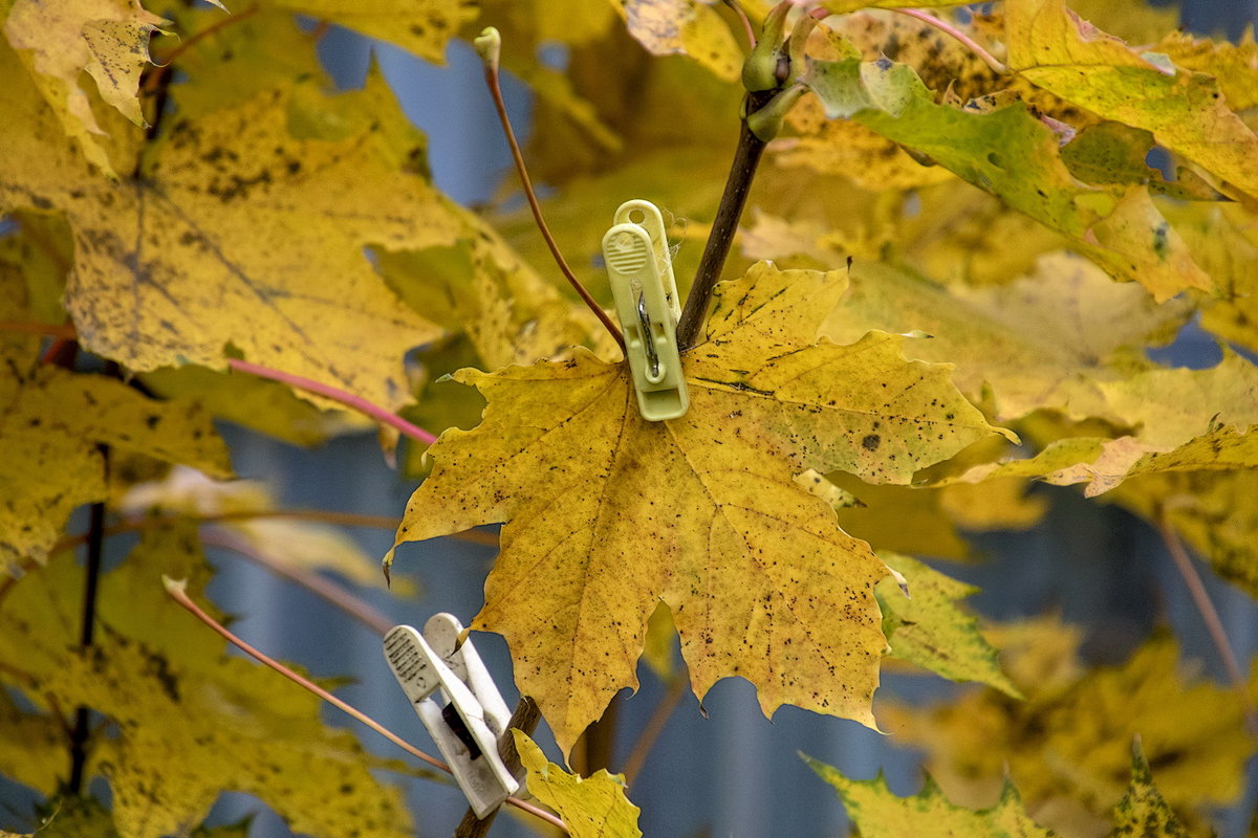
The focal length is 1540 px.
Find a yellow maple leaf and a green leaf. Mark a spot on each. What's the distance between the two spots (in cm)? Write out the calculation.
Yellow maple leaf: at (693, 505), depth ~ 43.6 cm
Green leaf: at (1012, 169), depth ~ 41.6 cm
Offset across the image ~ 12.6 cm
Depth offset = 43.6 - 41.6 = 2.0 cm
Total distance = sqrt(offset across the image**2 + depth offset**2) = sqrt(12.6**2 + 2.0**2) = 12.8 cm
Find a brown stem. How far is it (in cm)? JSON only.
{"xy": [87, 638], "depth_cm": 56.9}
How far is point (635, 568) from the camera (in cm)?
43.3
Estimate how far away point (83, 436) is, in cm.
53.8
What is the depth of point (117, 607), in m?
0.62
